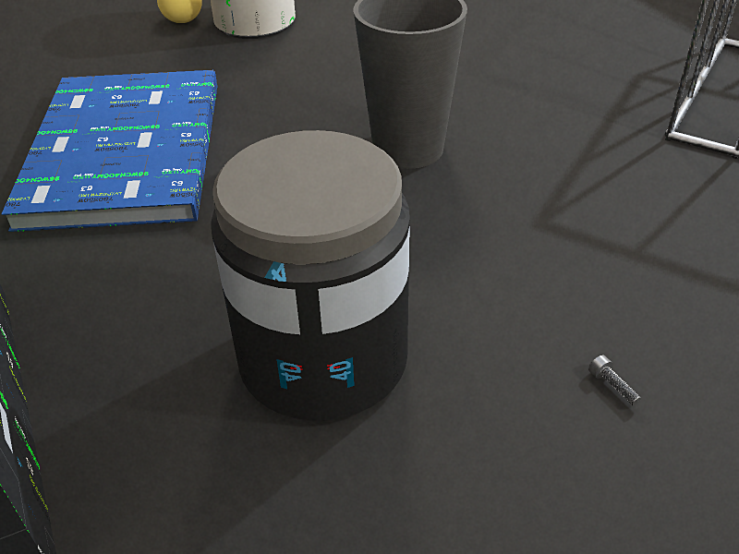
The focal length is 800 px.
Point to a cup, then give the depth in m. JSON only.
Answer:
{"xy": [409, 73], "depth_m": 0.498}

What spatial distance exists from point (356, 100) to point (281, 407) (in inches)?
12.34

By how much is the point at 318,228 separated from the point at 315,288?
26 mm

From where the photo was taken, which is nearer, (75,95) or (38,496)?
(38,496)

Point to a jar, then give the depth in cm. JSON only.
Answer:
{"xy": [314, 271], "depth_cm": 32.8}

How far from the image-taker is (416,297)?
46.1 cm

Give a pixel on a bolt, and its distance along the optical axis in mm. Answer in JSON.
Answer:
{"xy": [606, 372], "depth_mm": 407}

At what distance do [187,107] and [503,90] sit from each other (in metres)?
0.246

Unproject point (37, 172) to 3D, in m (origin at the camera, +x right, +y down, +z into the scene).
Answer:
(-0.223, -0.071, 0.538)

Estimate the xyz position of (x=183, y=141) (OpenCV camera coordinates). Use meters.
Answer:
(-0.131, -0.095, 0.561)

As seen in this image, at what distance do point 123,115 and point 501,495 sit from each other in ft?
1.297

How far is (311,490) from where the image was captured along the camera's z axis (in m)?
0.368

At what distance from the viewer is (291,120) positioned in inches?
23.89

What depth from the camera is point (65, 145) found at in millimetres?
561

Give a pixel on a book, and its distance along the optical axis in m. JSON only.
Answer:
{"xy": [117, 152], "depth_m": 0.553}

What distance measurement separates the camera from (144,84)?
62.3 cm

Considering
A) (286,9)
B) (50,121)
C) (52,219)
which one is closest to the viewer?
(52,219)

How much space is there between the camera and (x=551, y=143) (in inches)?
22.67

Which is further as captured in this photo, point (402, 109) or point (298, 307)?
point (402, 109)

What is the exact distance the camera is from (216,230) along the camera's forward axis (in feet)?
1.152

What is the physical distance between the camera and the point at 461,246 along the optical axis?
494mm
